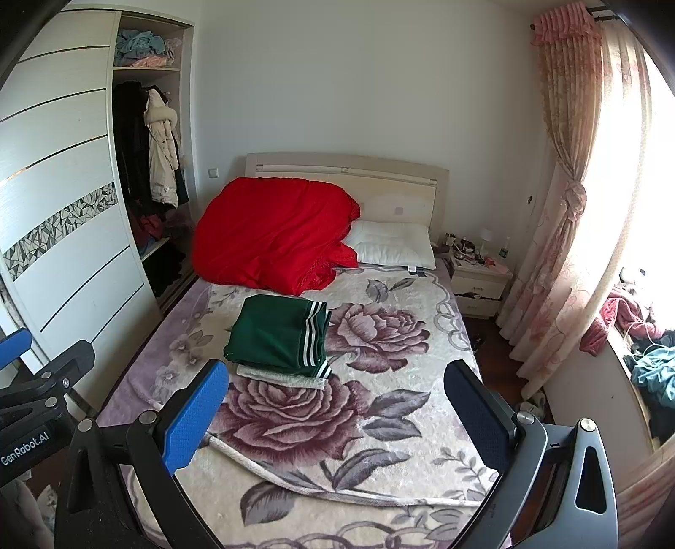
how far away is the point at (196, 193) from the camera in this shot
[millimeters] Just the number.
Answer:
2205
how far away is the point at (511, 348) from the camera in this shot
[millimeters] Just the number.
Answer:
1880
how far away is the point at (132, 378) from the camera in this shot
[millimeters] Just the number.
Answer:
903
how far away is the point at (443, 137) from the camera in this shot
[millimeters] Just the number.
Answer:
1726
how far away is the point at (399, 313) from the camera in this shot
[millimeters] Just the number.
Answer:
1430
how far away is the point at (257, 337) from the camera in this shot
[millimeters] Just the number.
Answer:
947
